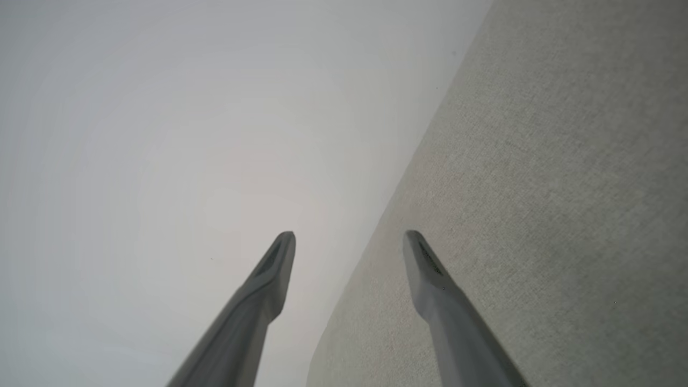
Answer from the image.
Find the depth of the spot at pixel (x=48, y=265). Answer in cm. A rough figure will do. 69
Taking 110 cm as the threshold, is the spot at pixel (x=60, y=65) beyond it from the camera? No
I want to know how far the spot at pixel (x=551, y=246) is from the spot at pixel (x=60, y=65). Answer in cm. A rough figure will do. 76
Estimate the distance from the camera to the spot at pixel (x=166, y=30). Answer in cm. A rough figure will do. 45
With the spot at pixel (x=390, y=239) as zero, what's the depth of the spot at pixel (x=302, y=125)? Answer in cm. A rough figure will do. 15
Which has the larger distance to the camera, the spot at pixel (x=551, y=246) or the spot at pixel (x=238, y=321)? spot at pixel (x=551, y=246)
